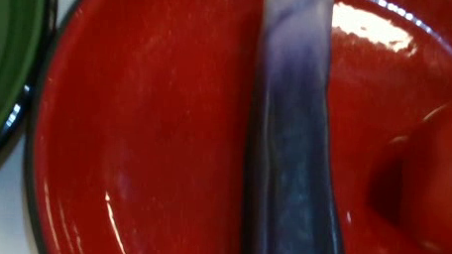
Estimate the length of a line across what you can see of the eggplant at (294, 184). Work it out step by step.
Real size ≈ 3.5 cm
Edges: (244, 187), (331, 182)
Size in pixels = sqrt((331 - 244)^2 + (187 - 182)^2) = 87 px
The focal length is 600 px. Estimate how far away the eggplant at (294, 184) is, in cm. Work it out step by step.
Depth = focal length * real size / size in pixels = 600 * 3.5 / 87 = 24.1 cm
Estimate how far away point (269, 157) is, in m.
0.23
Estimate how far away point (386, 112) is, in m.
0.28
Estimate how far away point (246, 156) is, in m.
0.25
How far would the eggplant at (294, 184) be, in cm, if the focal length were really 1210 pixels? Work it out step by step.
Depth = focal length * real size / size in pixels = 1210 * 3.5 / 87 = 48.7 cm
